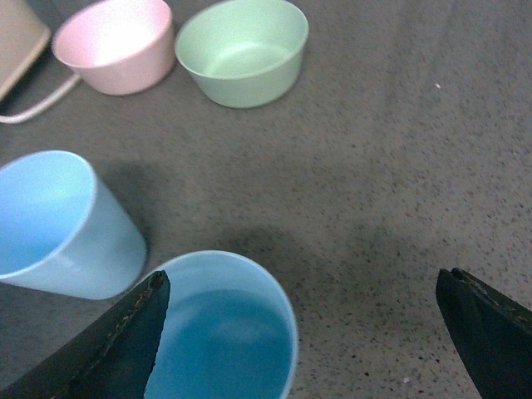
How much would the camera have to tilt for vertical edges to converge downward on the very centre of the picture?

32°.

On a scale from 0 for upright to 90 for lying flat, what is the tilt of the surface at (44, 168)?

14°.

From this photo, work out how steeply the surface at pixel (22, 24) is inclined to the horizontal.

89°.

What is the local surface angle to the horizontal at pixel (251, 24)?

71°.

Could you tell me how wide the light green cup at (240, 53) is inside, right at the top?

11 centimeters.

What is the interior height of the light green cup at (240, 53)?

4 centimeters.

